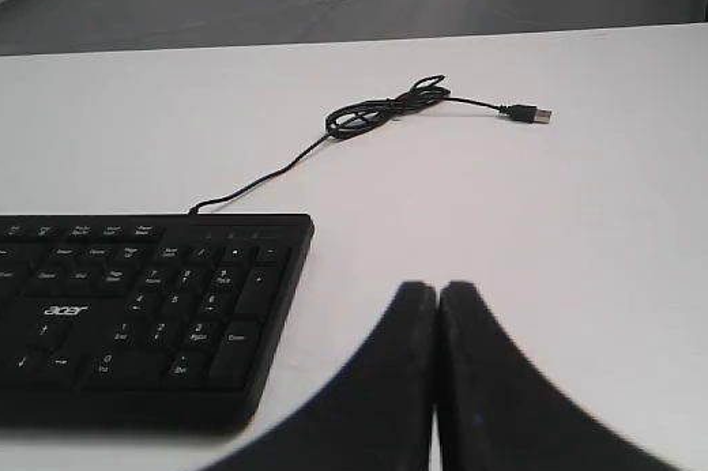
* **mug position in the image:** No mug visible.
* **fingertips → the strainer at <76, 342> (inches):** Not in view.
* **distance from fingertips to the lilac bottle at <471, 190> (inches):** Lilac bottle not visible.
